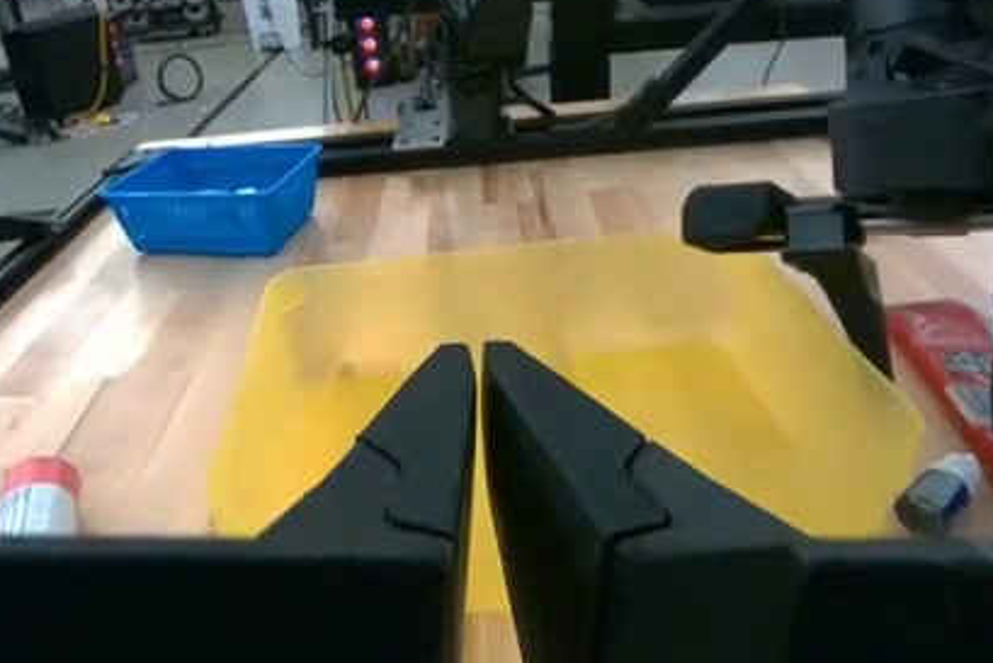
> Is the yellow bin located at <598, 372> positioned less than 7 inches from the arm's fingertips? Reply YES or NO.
NO
